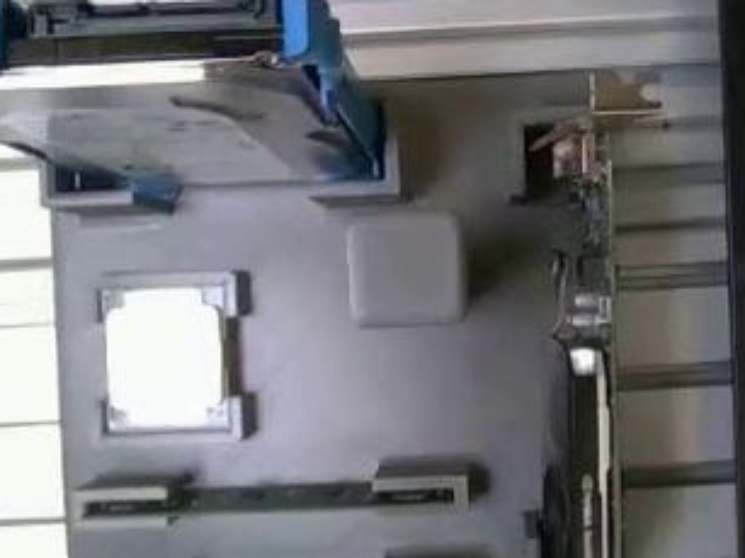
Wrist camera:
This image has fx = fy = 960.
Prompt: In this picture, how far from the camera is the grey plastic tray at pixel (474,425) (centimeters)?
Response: ~37.0 centimeters

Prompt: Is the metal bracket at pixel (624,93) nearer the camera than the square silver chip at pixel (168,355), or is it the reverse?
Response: The metal bracket

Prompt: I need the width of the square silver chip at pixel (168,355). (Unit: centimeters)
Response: ~4.8 centimeters

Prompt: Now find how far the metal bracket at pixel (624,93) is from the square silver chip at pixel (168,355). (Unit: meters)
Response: ~0.202 meters

